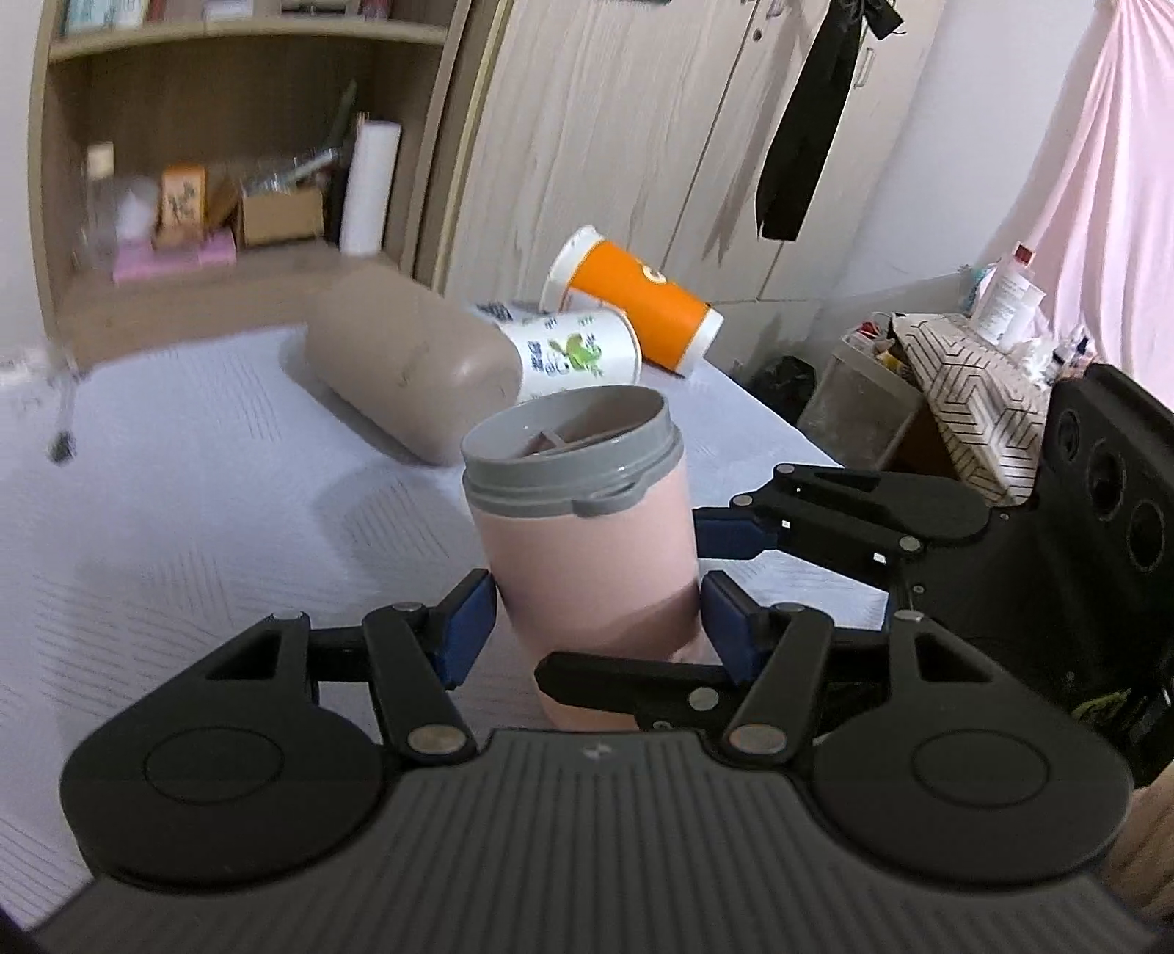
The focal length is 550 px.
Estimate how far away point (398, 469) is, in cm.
26.6
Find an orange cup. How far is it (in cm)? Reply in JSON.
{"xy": [639, 292], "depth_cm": 40.9}
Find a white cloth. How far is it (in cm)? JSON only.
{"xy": [182, 514], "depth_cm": 19.6}
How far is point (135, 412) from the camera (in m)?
0.23
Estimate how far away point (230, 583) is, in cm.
18.3
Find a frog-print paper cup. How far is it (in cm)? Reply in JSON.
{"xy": [571, 354], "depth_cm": 31.0}
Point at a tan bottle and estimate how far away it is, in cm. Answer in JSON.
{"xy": [412, 359], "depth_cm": 23.5}
